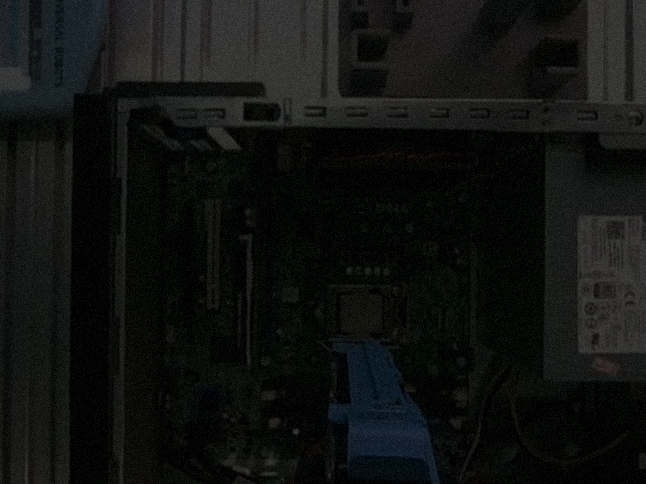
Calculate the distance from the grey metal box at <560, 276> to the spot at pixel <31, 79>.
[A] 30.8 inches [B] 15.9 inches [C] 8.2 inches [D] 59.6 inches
[B]
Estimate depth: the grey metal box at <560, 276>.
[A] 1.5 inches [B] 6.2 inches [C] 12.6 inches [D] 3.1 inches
[C]
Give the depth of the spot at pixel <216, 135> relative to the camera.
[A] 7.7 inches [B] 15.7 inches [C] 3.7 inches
[B]
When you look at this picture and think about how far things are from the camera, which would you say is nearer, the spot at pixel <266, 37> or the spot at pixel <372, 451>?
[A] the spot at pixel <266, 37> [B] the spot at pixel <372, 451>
[B]
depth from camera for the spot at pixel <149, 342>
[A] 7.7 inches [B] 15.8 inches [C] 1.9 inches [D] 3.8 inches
[B]
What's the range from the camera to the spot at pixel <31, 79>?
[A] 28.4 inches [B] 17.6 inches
[B]
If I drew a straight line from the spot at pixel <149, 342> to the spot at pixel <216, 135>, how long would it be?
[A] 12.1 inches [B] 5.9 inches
[B]
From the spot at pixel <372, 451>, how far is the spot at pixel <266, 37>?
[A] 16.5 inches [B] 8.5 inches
[A]
